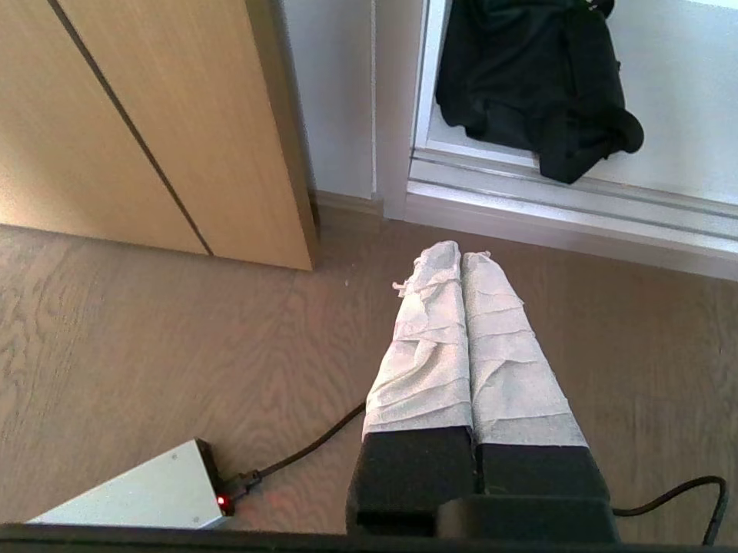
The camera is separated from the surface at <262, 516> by six hundred fifty millimetres.
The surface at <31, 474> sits six hundred eighty millimetres from the camera.
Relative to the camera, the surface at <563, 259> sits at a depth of eight hundred two millimetres.
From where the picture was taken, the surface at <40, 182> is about six hundred seventy millimetres away.
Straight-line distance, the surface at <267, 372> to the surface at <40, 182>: three hundred eighty-three millimetres.
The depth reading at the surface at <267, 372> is seven hundred thirty-two millimetres.
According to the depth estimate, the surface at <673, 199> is seven hundred seventy-four millimetres from the camera.
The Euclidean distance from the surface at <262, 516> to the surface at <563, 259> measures five hundred ninety-one millimetres.
